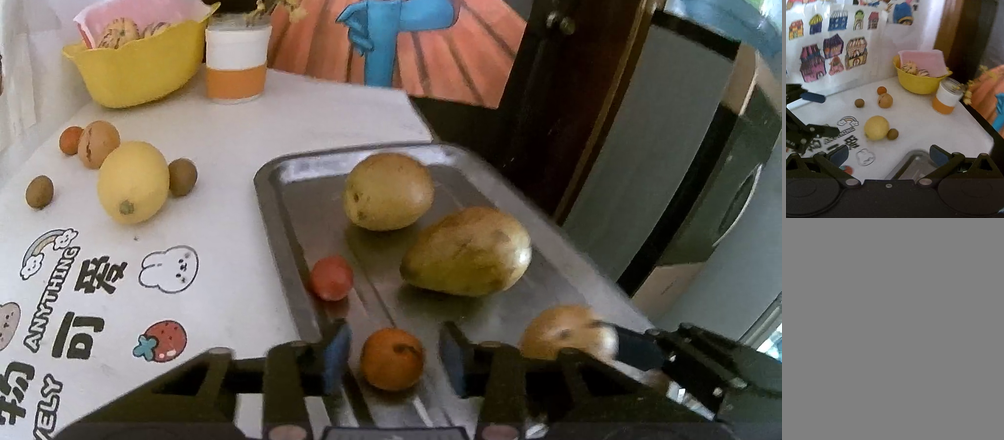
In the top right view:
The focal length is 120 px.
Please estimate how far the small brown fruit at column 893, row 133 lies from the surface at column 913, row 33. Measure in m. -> 0.410
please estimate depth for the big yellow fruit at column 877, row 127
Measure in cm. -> 26.7
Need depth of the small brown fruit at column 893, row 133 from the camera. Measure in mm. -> 291
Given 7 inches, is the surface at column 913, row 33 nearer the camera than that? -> no
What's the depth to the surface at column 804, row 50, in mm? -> 230
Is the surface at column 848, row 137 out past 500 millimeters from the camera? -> no
